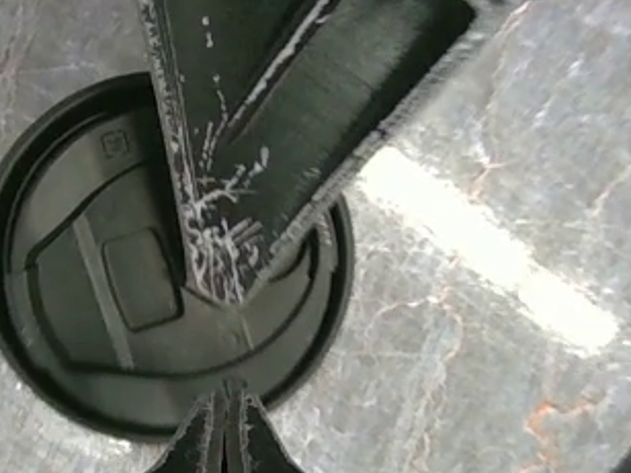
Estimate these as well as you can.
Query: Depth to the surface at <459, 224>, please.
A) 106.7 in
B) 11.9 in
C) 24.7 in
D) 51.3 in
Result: B
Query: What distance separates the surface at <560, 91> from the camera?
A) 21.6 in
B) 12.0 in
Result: B
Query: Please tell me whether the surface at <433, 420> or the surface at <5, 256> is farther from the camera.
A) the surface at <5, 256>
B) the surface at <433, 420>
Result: B
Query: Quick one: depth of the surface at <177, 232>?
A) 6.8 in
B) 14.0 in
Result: A
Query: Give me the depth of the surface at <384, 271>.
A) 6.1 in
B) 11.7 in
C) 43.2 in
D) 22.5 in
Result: B
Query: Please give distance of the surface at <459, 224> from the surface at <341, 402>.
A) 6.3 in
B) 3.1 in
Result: B
